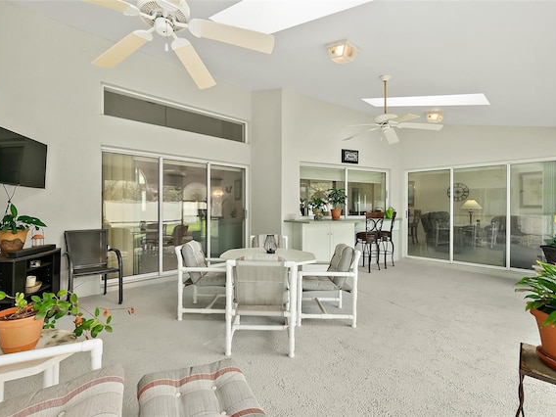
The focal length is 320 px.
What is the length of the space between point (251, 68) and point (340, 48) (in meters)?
1.68

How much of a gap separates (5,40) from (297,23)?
10.5ft

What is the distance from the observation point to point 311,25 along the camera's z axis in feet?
10.8

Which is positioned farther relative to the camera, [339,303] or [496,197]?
[496,197]

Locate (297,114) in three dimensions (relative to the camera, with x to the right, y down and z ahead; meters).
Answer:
(0.35, -1.75, 5.84)

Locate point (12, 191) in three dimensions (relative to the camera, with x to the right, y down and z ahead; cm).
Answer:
(-300, -19, 349)

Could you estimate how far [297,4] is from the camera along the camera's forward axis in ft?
9.61

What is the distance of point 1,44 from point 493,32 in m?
5.03

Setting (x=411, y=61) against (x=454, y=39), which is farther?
(x=411, y=61)

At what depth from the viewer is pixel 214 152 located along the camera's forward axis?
17.9 feet

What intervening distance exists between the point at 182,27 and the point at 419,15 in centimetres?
210

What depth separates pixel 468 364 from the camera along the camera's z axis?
2.48m

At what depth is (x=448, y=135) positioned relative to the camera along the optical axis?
6.48 meters

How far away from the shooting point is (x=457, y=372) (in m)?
2.36

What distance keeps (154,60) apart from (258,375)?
4.54m

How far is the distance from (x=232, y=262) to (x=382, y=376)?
1430 millimetres

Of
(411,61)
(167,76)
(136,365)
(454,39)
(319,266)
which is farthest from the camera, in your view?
(319,266)

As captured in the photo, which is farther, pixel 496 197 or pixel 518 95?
pixel 496 197

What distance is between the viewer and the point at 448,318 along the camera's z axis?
11.5 ft

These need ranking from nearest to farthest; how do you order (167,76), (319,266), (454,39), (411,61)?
(454,39), (411,61), (167,76), (319,266)

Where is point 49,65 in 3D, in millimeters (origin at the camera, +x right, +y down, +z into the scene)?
(-2777, -1741, 3767)

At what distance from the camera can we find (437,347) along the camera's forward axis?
279 centimetres

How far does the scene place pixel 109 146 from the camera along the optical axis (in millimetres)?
4293
